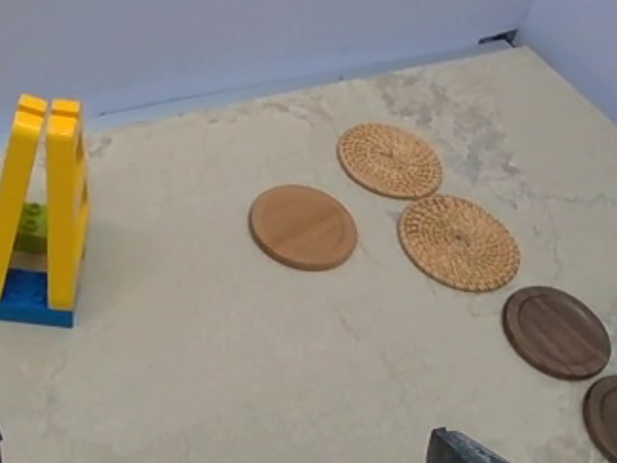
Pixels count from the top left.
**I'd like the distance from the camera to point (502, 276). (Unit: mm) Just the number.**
633

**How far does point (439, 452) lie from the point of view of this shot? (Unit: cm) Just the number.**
13.8

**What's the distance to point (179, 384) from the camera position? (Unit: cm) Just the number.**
48.7

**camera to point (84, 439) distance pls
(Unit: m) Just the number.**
0.442

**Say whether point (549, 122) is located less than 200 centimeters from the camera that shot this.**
Yes.

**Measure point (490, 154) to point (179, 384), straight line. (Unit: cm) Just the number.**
41.7

